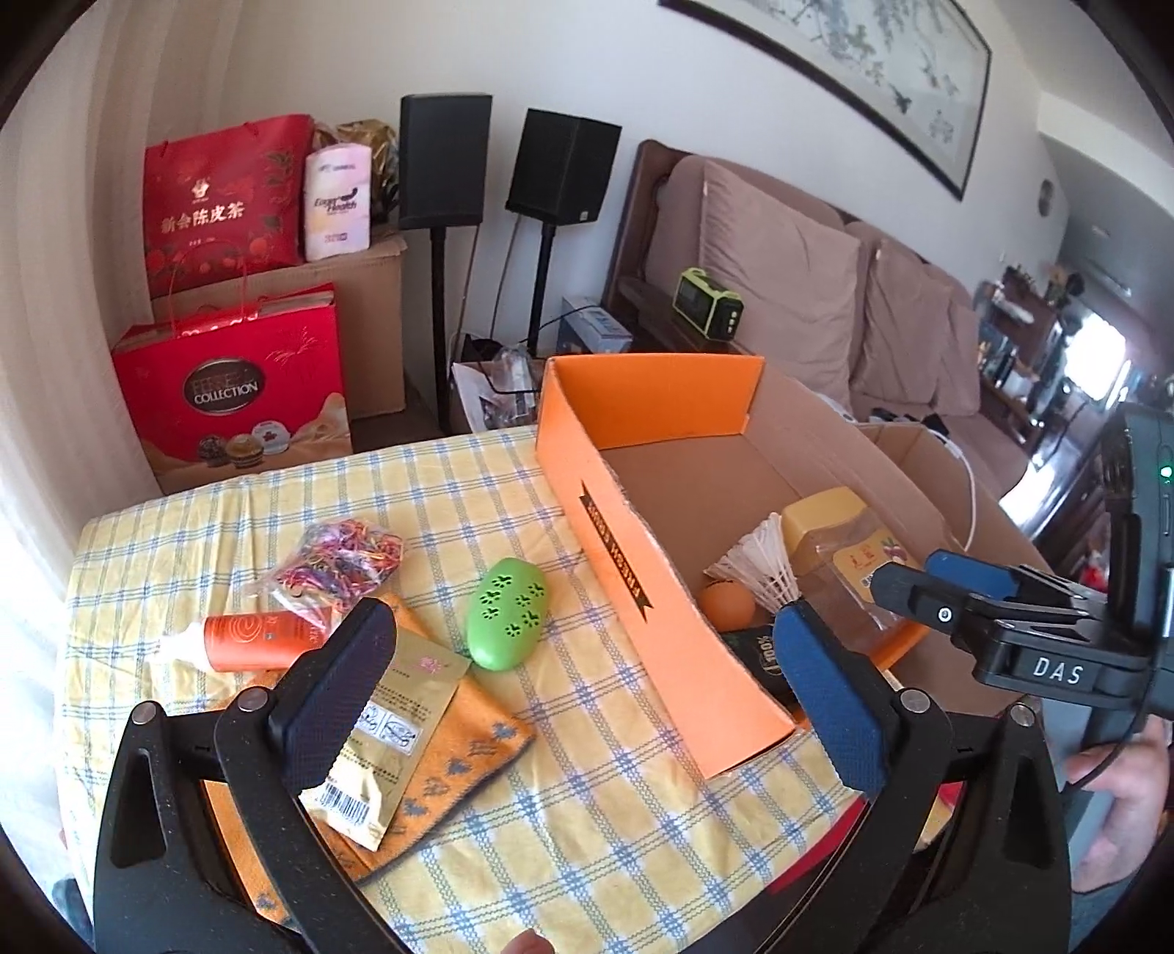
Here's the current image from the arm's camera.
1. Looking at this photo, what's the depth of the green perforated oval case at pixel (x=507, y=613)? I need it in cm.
24.3
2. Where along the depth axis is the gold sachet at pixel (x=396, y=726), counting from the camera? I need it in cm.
19.0
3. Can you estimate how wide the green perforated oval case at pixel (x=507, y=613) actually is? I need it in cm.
4.6
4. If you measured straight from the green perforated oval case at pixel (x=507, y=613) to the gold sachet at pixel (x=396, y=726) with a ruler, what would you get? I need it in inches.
3.5
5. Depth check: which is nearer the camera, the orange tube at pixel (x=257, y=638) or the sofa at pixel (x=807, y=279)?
orange tube
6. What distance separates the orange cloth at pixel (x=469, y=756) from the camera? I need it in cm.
18.6
